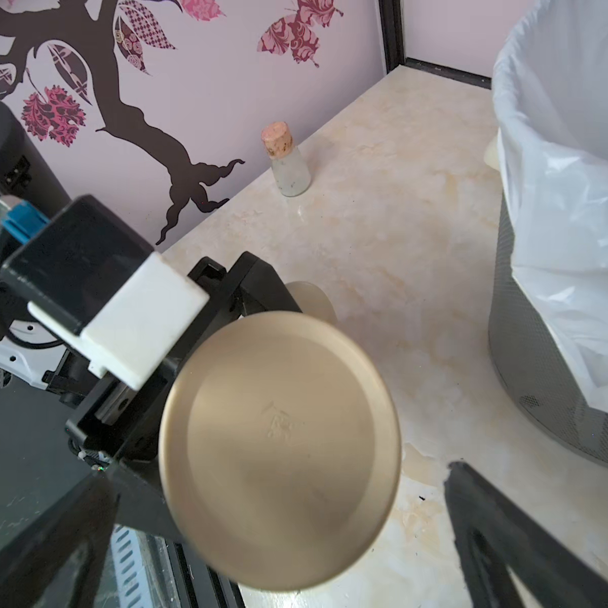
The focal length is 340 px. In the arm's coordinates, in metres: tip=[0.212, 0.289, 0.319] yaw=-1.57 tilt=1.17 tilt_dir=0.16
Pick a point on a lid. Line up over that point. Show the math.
Lid: pixel (279, 447)
Spot straight below the gripper: (302, 499)
Offset right in the image ≈ -0.005 m
Offset up in the image ≈ 0.014 m
Image right, in the arm's axes = (cos(yaw), sin(yaw)) = (cos(-1.57), sin(-1.57)) = (0.001, -1.000)
Image up, in the arm's axes = (-sin(yaw), cos(yaw)) = (1.000, 0.001)
Move = offset right × image right + offset up × image up = -0.005 × (0.001, -1.000) + 0.014 × (1.000, 0.001) = (0.014, 0.005) m
Target = tip + move = (0.212, 0.289) + (0.014, 0.005) = (0.226, 0.294) m
Distance to move = √(0.014² + 0.005²) = 0.015 m
Lined up already (within 0.02 m)? 0.015 < 0.02, so yes
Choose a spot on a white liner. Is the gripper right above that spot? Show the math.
White liner: pixel (596, 264)
Spot straight below the gripper: (302, 499)
Offset right in the image ≈ 0.116 m
Offset up in the image ≈ 0.069 m
Image right, in the arm's axes = (cos(yaw), sin(yaw)) = (cos(-1.57), sin(-1.57)) = (0.001, -1.000)
Image up, in the arm's axes = (-sin(yaw), cos(yaw)) = (1.000, 0.001)
Move = offset right × image right + offset up × image up = 0.116 × (0.001, -1.000) + 0.069 × (1.000, 0.001) = (0.069, -0.116) m
Target = tip + move = (0.212, 0.289) + (0.069, -0.116) = (0.281, 0.173) m
Distance to move = √(0.069² + (-0.116)²) = 0.135 m
Lined up (within 0.02 m)? 0.135 ≥ 0.02, so no
